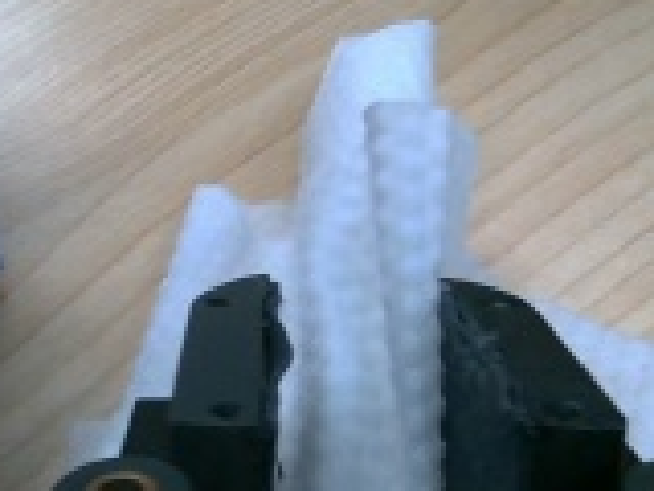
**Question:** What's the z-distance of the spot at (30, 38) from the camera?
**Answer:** around 17.8cm

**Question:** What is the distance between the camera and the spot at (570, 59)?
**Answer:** around 17.6cm

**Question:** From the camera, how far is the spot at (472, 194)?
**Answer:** around 15.1cm

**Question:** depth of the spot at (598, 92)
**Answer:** around 17.0cm

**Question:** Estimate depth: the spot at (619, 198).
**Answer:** around 15.4cm

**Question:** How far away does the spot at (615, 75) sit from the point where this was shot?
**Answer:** around 17.3cm

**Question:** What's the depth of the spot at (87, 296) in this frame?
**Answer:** around 13.9cm

